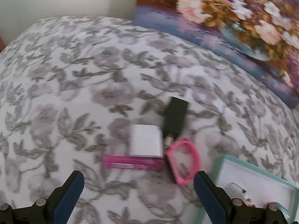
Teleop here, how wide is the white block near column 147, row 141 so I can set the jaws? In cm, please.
4.4 centimetres
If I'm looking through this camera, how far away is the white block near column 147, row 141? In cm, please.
18.7 centimetres
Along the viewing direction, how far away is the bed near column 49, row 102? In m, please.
0.230 metres
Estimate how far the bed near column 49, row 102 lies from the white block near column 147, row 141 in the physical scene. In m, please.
0.194 metres
